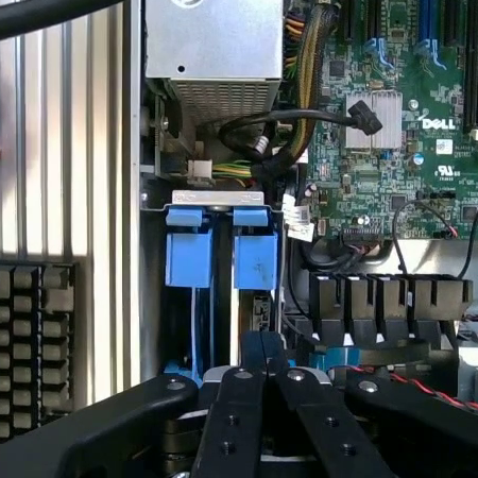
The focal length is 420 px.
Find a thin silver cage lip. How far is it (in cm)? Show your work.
Pixel: (218, 197)
Edge pixels: (172, 198), (263, 198)
Apparent size = 263 - 172 = 91 px
Actual size ≈ 4.4 cm
Distance from the camera = focal length · actual size / apparent size = 420 · 4.4 / 91 = 20.3 cm
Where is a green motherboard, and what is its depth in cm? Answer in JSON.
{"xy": [420, 106], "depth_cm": 33.6}
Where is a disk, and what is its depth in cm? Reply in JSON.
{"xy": [189, 257], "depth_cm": 20.5}
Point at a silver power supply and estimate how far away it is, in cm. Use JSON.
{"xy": [212, 32], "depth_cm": 18.9}
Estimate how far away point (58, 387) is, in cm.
34.0
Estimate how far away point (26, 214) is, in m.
0.369
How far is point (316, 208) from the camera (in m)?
0.342
